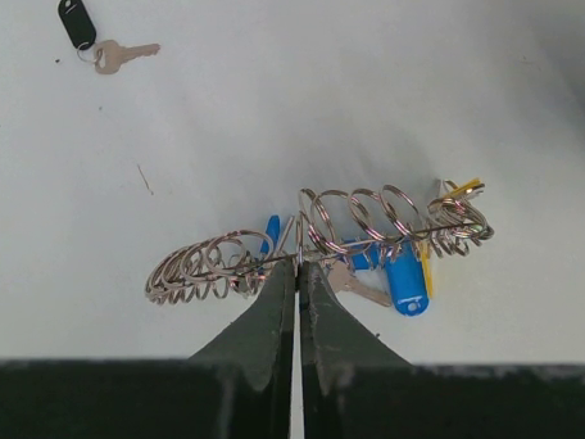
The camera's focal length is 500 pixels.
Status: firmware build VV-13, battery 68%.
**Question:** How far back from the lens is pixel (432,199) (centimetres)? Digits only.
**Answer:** 31.5

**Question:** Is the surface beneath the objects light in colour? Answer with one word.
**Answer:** Yes

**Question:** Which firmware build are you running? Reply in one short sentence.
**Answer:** I'm running firmware build VV-13.

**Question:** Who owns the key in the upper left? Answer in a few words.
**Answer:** Can't tell from a photo.

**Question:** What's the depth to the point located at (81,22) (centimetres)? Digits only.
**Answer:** 38.0

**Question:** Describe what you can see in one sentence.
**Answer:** Dark gripper jaws are over a pale surface, with coiled metal wire across blue and yellow objects and a key near their tips, and another key with a black tag at the upper left.

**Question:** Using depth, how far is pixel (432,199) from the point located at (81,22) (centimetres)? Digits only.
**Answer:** 29.2

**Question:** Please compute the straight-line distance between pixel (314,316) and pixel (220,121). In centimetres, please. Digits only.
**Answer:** 27.3

